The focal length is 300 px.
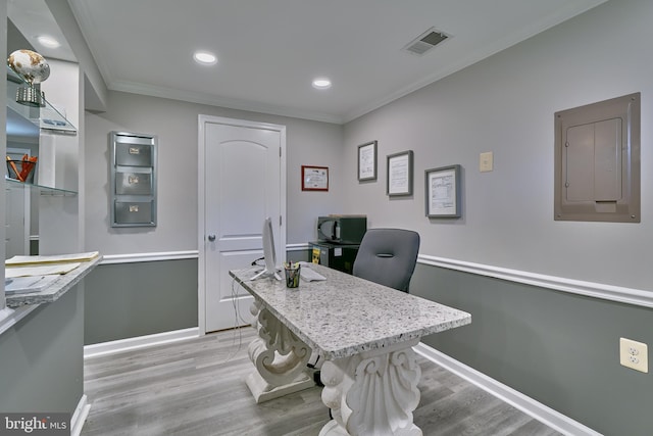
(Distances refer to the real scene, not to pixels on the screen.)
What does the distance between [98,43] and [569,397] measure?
3691 mm

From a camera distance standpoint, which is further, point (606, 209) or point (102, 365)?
point (102, 365)

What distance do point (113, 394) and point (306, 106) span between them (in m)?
3.01

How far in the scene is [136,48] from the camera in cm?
213

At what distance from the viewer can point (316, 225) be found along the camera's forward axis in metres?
3.61

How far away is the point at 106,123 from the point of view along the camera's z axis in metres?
2.63

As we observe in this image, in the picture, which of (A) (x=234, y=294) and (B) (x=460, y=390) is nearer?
(B) (x=460, y=390)

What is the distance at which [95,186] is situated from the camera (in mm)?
2594

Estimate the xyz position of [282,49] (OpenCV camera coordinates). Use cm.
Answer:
(-32, -120, 214)

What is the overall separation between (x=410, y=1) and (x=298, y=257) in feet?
8.57

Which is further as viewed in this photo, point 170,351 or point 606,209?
point 170,351

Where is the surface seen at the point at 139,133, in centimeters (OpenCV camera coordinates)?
(-171, -77, 273)

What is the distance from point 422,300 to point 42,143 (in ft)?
6.98

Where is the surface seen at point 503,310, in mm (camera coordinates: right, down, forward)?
(1190, 624, 2014)

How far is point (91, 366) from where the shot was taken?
239 cm

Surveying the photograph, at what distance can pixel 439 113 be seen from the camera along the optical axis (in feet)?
8.20

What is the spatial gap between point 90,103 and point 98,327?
1887mm

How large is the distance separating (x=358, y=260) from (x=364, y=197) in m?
1.37

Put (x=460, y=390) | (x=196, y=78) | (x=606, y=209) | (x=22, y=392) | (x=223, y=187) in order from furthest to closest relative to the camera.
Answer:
1. (x=223, y=187)
2. (x=196, y=78)
3. (x=460, y=390)
4. (x=606, y=209)
5. (x=22, y=392)

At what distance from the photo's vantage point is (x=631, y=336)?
4.82 feet

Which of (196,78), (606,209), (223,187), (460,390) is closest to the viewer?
(606,209)

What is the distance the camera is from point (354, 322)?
1.13 metres

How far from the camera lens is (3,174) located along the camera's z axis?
2.93 ft
